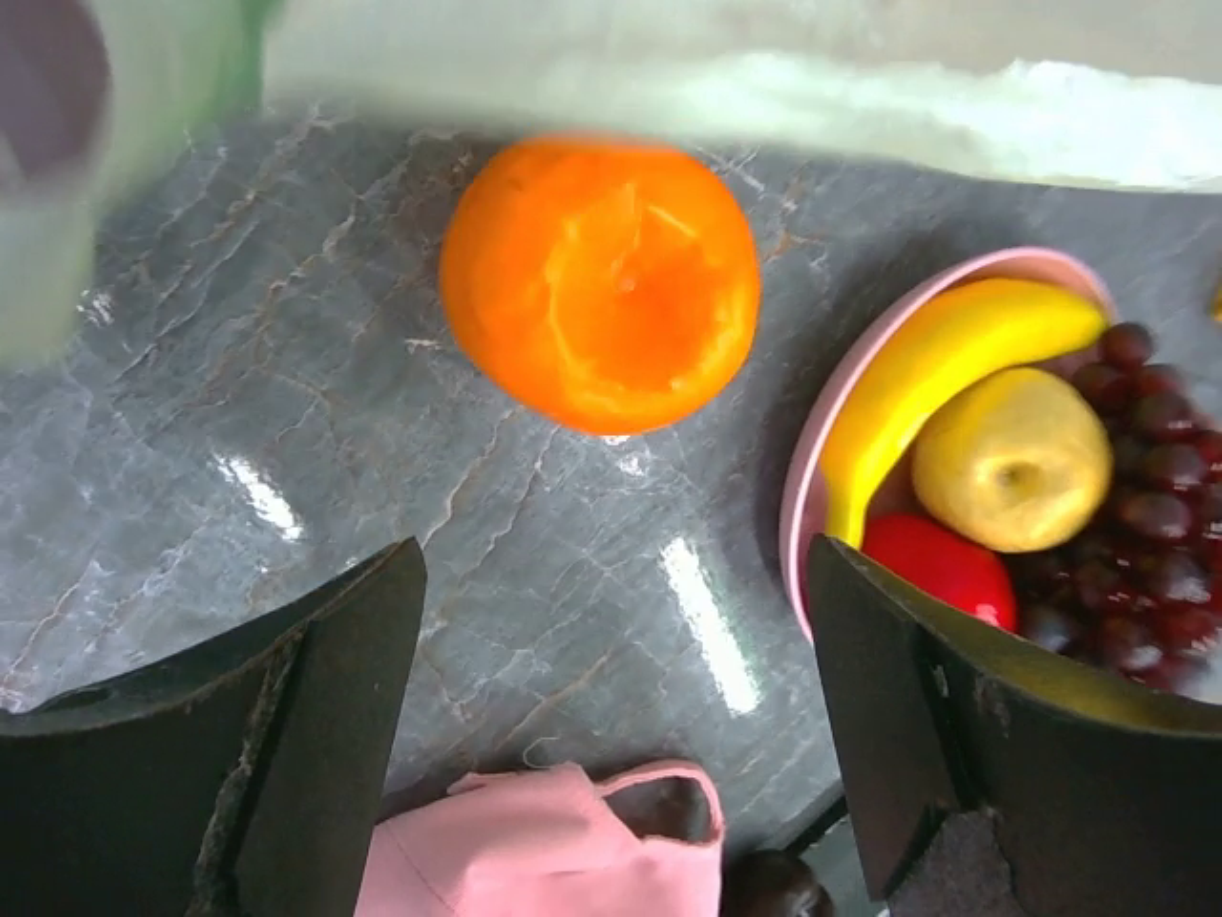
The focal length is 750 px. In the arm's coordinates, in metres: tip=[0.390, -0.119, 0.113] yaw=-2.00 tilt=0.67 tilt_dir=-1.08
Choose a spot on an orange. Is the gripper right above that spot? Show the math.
Orange: at (602, 277)
Spot straight below the gripper: (474, 417)
Error right in the image ≈ 0.020 m
Error up in the image ≈ 0.048 m
Image right, in the arm's axes = (cos(yaw), sin(yaw)) = (cos(-2.00), sin(-2.00)) = (-0.416, -0.909)
Image up, in the arm's axes = (-sin(yaw), cos(yaw)) = (0.909, -0.416)
Move = error right · image right + error up · image up = 0.020 · (-0.416, -0.909) + 0.048 · (0.909, -0.416) = (0.035, -0.038) m
Target = tip + move = (0.390, -0.119) + (0.035, -0.038) = (0.425, -0.157) m
Distance to move = √(0.035² + (-0.038)²) = 0.052 m
Lined up (within 0.02 m)? 0.052 ≥ 0.02, so no
